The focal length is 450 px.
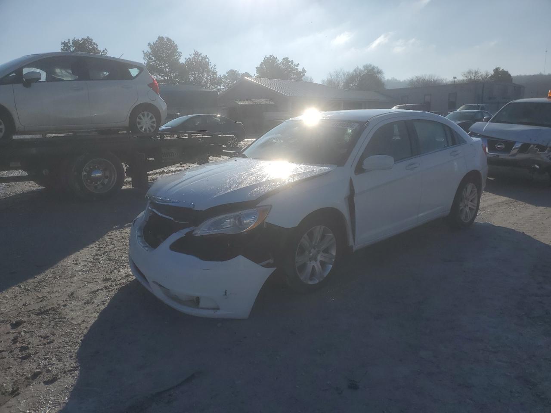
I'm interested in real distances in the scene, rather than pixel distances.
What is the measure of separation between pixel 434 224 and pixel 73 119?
6.46 m

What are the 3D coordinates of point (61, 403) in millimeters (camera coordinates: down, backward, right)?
(1225, -2807, -1332)

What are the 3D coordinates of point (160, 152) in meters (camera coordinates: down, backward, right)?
(-1.09, -9.20, -2.34)

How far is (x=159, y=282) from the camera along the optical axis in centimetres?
365

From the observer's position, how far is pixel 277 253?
3.80 m

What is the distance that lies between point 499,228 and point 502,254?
1.27 m

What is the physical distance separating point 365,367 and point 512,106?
976 cm

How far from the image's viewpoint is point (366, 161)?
448 centimetres

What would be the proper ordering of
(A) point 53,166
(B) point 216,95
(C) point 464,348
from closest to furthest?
(C) point 464,348 < (A) point 53,166 < (B) point 216,95

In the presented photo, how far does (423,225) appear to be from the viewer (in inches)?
261

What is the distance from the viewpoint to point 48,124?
25.9ft

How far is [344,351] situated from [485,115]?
21.9m

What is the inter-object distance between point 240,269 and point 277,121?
27032 mm

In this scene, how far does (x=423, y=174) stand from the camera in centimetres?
528

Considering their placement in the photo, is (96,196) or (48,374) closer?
(48,374)

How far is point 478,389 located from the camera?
2879mm

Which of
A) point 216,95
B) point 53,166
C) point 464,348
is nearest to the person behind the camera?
point 464,348

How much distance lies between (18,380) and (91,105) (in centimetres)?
629

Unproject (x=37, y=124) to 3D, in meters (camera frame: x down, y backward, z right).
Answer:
(-1.41, -7.77, -4.10)

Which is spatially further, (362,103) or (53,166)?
(362,103)

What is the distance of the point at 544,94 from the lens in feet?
183

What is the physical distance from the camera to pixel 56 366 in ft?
10.5

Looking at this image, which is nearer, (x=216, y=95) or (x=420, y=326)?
(x=420, y=326)
